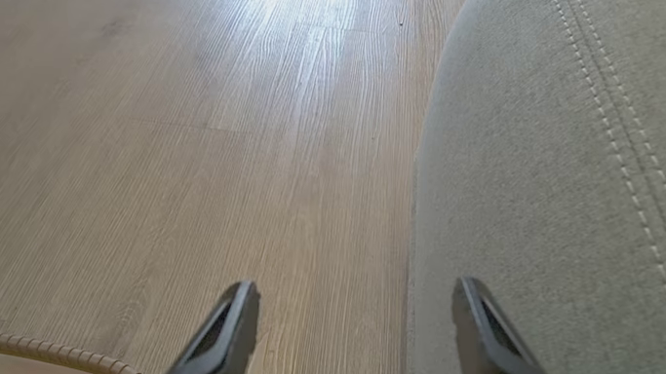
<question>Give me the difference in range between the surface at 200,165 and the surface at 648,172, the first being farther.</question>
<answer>around 44.3 cm</answer>
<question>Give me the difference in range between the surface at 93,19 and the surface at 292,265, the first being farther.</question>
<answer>around 31.1 cm</answer>
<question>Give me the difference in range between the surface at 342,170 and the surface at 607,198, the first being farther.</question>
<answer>around 44.5 cm</answer>
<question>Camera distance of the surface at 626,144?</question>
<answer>around 17.5 cm</answer>
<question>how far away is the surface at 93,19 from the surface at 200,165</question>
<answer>around 40.3 cm</answer>
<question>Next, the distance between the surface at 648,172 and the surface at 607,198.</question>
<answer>around 1.5 cm</answer>
